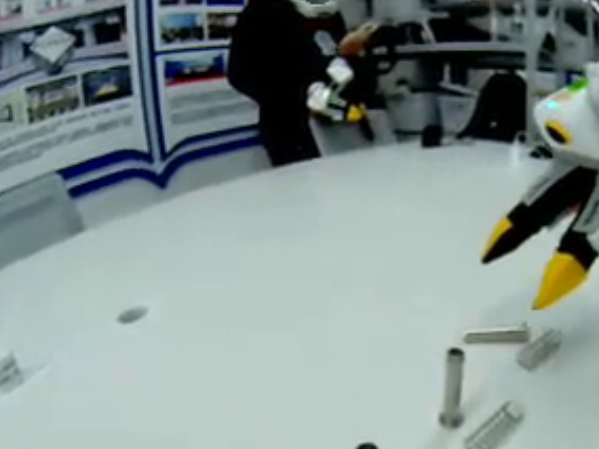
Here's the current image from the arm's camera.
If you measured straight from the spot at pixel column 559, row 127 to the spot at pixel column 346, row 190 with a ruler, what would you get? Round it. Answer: 0.68 meters
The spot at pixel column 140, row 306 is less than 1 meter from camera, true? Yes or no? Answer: yes
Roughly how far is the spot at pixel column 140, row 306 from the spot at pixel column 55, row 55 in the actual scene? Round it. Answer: 1.90 meters
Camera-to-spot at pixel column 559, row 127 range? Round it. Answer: 0.30 meters
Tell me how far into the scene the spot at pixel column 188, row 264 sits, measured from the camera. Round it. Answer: 0.65 meters
